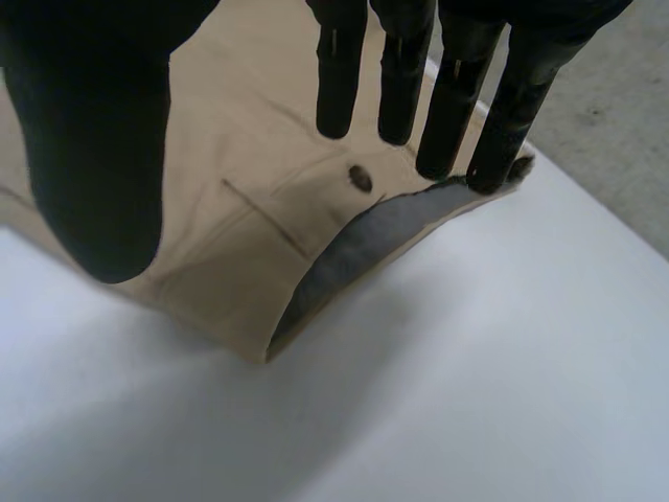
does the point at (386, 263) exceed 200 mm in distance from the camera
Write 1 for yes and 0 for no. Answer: 1
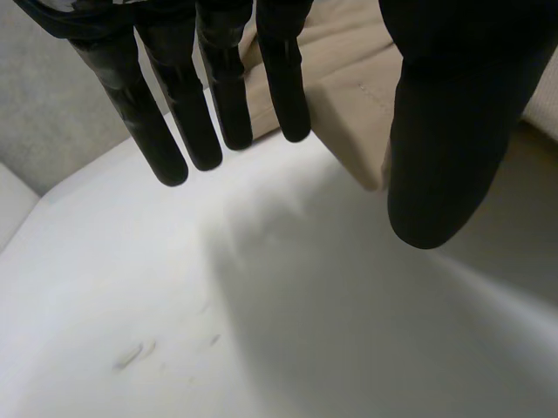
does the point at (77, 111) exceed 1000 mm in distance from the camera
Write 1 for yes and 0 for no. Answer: 0
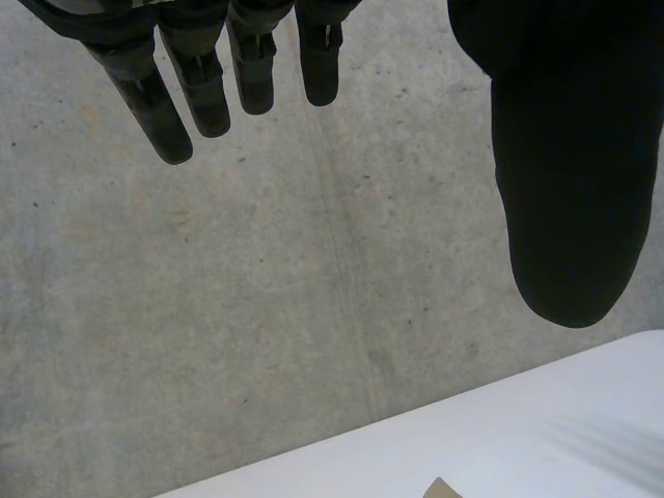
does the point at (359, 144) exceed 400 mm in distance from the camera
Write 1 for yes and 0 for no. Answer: 1
